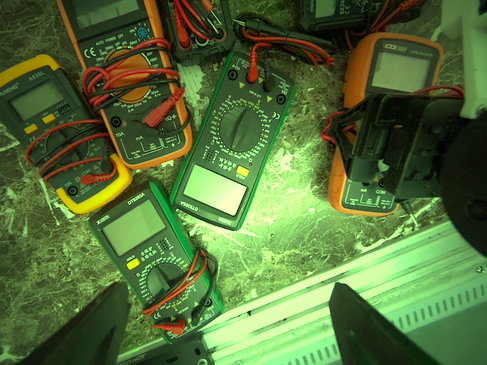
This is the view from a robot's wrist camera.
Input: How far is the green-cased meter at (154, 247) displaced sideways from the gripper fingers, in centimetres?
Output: left by 8.1 cm
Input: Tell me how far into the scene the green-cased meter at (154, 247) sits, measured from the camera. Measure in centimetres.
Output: 23.6 cm
